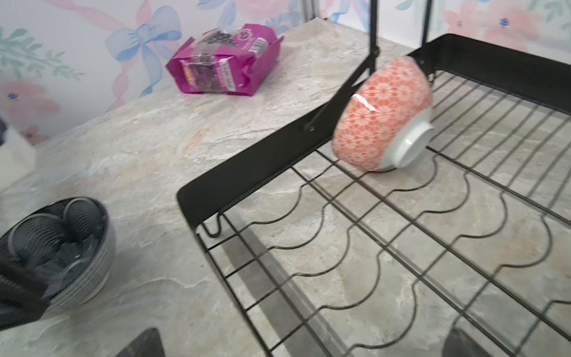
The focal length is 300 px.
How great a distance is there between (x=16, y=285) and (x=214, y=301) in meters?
0.141

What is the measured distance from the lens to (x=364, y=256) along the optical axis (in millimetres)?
274

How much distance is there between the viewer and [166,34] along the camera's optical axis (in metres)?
0.610

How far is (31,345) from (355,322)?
29.4 cm

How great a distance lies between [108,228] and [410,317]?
283 millimetres

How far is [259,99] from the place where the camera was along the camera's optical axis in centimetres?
50.5

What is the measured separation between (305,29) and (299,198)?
48.9 centimetres

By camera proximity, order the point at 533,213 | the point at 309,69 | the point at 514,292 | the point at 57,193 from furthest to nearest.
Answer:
the point at 309,69
the point at 57,193
the point at 533,213
the point at 514,292

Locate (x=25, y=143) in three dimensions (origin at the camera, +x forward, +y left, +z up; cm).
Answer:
(18.8, 15.4, 1.9)

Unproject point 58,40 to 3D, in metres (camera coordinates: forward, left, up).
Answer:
(0.525, 0.379, 0.217)

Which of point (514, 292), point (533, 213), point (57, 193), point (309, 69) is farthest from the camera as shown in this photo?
point (309, 69)

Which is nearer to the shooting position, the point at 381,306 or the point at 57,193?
the point at 381,306

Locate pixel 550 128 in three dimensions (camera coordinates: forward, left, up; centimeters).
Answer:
(32.9, -31.5, 5.5)

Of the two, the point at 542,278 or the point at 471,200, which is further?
the point at 471,200

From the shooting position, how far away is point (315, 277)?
0.888 ft

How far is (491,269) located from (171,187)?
364 millimetres

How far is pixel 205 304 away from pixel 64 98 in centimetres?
50.3

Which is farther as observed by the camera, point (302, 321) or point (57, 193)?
point (57, 193)

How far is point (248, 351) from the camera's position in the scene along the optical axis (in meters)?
0.245

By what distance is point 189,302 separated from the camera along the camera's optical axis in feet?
0.933

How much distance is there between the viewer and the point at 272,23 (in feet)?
2.378

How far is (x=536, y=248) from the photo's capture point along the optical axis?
0.244 m

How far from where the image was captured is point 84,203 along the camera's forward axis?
32.5 cm
